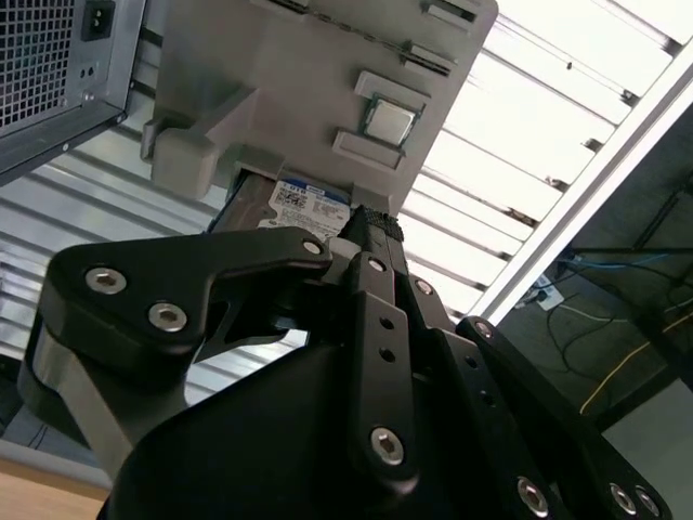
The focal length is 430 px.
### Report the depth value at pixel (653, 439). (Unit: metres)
1.589 metres, roughly.

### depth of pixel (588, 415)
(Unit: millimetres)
1751 millimetres or so.

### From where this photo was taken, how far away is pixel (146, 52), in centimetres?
Depth: 32.4 centimetres.

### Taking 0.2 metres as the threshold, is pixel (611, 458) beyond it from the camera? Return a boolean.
false

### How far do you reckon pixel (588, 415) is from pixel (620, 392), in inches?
Best guess: 6.4 inches.

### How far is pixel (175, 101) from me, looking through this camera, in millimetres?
That's 336 millimetres.

